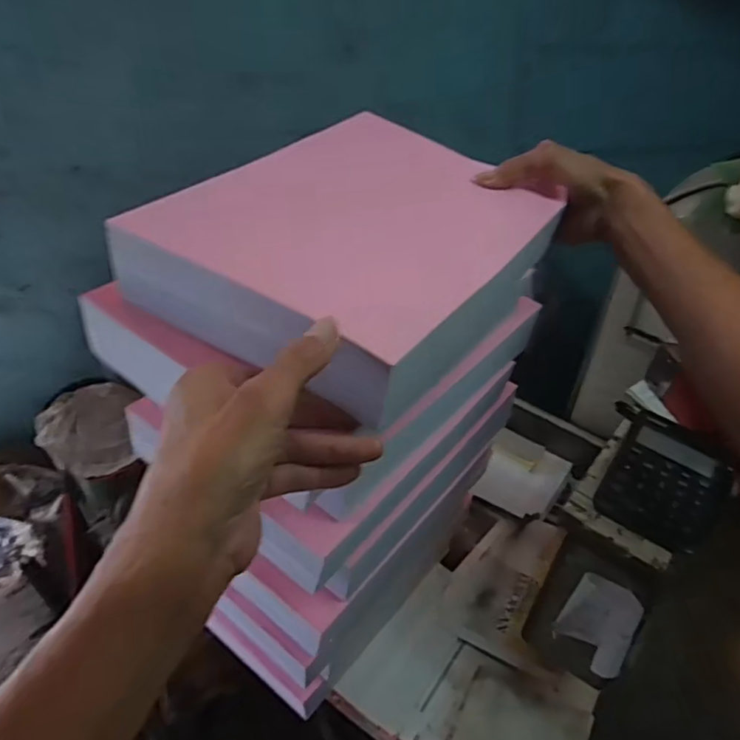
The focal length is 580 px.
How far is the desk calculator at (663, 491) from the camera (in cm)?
58.6
